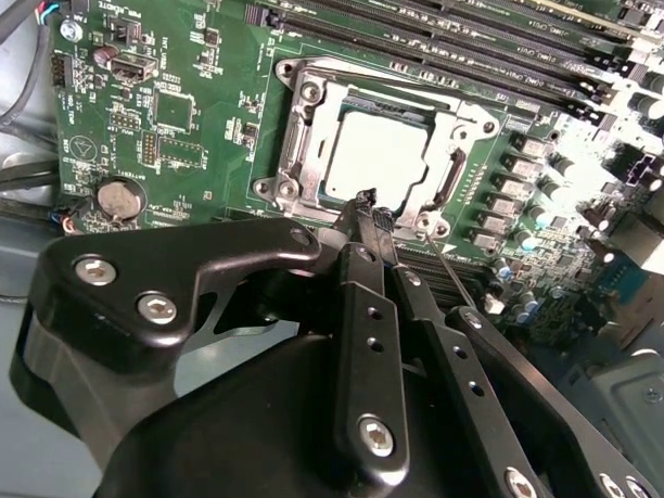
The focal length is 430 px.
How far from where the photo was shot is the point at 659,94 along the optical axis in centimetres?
18.4

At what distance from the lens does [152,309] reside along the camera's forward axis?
71mm

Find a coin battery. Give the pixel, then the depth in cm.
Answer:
[120, 196], 20.5 cm

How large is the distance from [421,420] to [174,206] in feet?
0.573

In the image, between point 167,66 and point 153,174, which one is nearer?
point 167,66

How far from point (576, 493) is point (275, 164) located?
168 millimetres

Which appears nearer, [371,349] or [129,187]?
[371,349]

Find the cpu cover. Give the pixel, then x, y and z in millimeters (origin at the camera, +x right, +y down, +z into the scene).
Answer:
(311,136), at (-9, -50, 190)

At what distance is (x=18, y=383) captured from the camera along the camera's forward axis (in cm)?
7.8

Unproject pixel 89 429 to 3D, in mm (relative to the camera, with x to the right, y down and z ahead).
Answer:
(-37, 28, 65)

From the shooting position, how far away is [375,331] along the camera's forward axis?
0.088 metres

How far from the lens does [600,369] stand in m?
0.220

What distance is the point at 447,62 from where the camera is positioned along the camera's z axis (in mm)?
179

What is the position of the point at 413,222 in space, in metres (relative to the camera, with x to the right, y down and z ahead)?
(0.041, -0.013, 0.214)

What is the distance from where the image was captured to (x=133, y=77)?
171 millimetres

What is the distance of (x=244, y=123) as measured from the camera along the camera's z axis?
194 millimetres

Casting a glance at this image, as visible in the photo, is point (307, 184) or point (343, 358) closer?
point (343, 358)

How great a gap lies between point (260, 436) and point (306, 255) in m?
0.051

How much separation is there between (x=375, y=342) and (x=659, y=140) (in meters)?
0.197

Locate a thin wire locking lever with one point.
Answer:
[454, 276]
